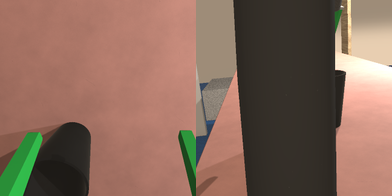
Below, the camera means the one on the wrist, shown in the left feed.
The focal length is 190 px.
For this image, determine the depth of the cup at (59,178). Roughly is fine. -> 28 cm.
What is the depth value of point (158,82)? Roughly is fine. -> 28 cm.
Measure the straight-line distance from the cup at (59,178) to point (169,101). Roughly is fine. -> 20 cm.
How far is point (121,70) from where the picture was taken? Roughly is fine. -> 28 cm.
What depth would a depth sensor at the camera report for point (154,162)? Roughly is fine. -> 33 cm.
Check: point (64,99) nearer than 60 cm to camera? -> Yes.
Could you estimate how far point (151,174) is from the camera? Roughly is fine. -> 34 cm.
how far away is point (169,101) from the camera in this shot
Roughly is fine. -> 28 cm.
